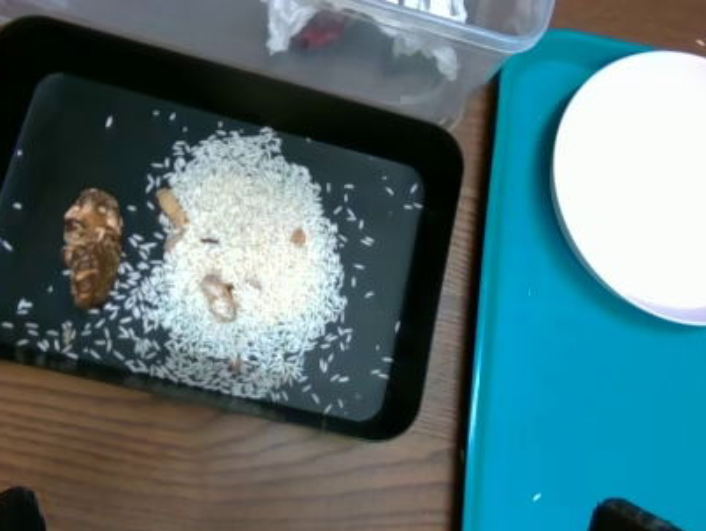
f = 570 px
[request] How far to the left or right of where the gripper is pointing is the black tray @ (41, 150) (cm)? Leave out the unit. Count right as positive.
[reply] -16.4
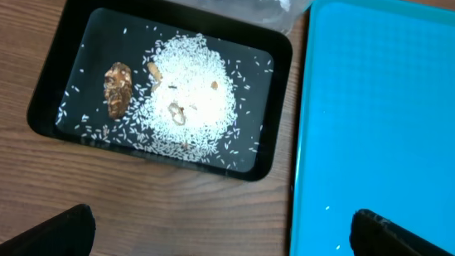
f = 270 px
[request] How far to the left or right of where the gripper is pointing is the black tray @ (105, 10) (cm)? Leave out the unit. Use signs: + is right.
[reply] -15.2
